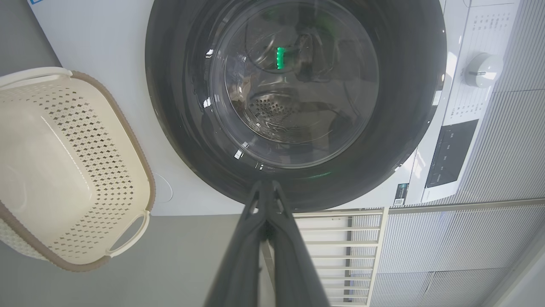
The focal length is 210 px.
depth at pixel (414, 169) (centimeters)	44.4
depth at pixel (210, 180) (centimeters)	43.3
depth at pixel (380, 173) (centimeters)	39.5
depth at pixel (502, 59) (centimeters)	33.0
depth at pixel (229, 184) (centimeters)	43.8
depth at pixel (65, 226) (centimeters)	39.7
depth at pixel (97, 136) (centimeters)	41.3
